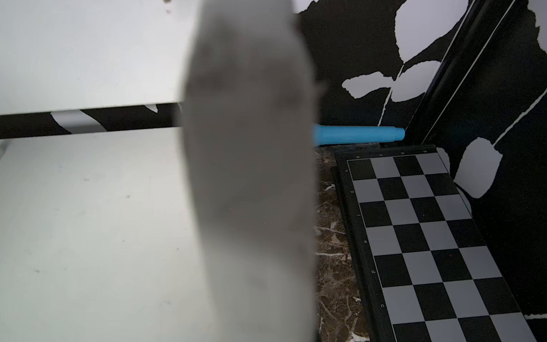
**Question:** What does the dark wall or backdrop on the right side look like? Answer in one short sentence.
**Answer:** It is black with a pale leaf pattern on thin stems.

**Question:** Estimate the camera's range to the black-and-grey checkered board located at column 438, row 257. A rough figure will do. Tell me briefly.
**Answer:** Somewhere near 319 millimetres.

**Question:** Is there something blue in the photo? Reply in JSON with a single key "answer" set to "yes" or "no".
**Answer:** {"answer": "yes"}

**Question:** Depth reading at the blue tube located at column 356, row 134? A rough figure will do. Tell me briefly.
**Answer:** That's 488 millimetres.

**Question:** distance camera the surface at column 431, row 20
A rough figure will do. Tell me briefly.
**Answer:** It's about 356 millimetres away.

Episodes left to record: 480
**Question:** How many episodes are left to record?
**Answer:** 480 episodes

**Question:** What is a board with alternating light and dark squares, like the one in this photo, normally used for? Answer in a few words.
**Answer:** Playing chess or checkers

